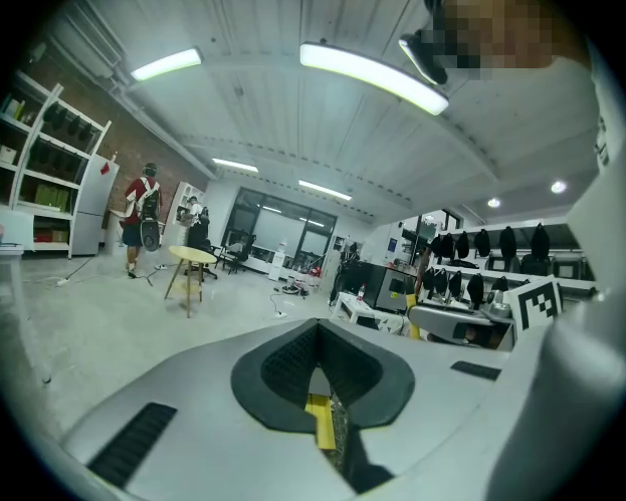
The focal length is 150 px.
How far off is point [409, 209] from whoever took this picture?
a) 3.1 metres
b) 1.5 metres
c) 2.1 metres
d) 4.6 metres
a) 3.1 metres
Looking at this photo, what's the depth of the round yellow side table at [192, 255]?
a) 2.6 metres
b) 7.6 metres
c) 1.5 metres
d) 4.4 metres
c) 1.5 metres
If you stretched a string from the round yellow side table at [192, 255] straight to point [409, 209], how long would it be?
a) 2.1 metres
b) 0.5 metres
c) 4.2 metres
d) 1.0 metres
c) 4.2 metres
Can you tell how far point [178, 282] is from the camera?
a) 0.8 metres
b) 3.4 metres
c) 1.6 metres
c) 1.6 metres
For this image, is the camera closer to point [281, 172] or not, when compared with point [244, 200]?
a) Yes
b) No
a) Yes
